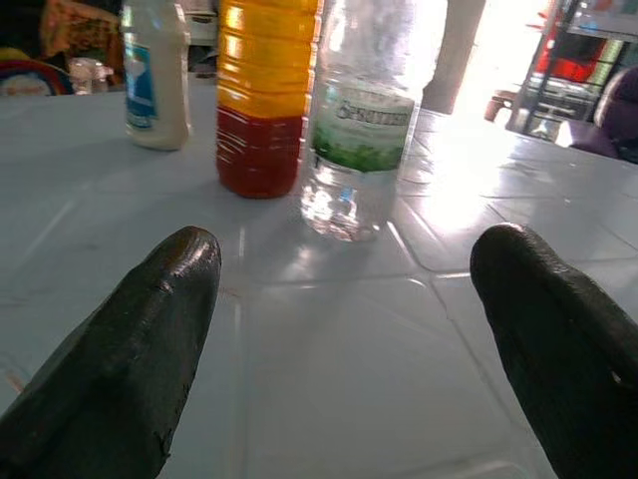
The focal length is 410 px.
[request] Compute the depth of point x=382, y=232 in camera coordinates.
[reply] Roughly 11.1 inches from the viewpoint.
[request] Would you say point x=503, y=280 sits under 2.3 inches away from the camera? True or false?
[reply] False.
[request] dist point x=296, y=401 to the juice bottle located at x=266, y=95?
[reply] About 7.4 inches apart.
